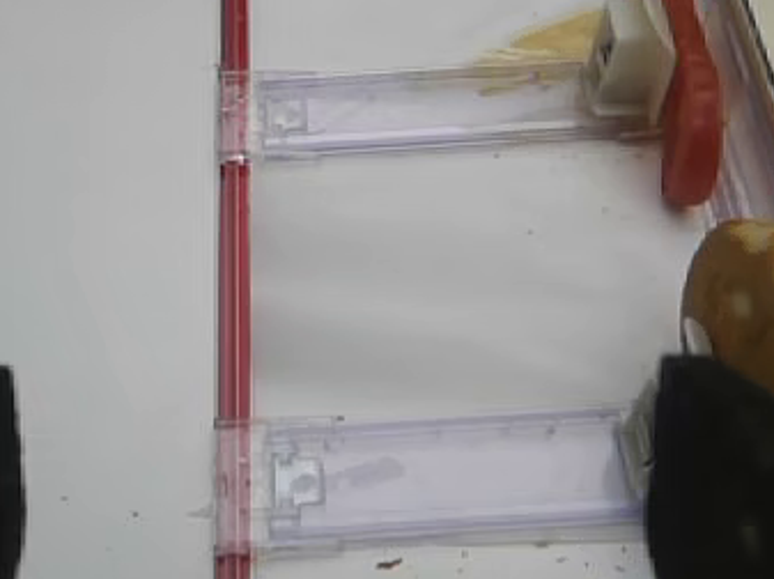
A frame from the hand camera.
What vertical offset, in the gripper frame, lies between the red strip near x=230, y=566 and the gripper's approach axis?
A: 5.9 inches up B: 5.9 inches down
B

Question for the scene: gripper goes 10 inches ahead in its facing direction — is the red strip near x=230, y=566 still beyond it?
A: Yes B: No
B

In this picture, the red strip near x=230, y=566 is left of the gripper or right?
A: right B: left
B

